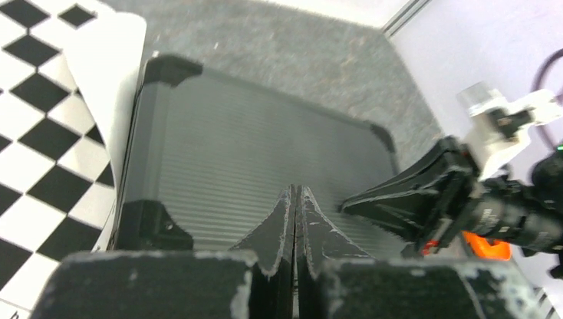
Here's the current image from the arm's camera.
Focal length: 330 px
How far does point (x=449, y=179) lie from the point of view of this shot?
0.282 metres
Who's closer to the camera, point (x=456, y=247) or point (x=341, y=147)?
point (x=341, y=147)
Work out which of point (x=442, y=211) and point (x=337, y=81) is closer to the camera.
point (x=442, y=211)
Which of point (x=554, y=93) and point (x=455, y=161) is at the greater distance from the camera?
point (x=554, y=93)
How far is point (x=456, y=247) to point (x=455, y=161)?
0.393 metres
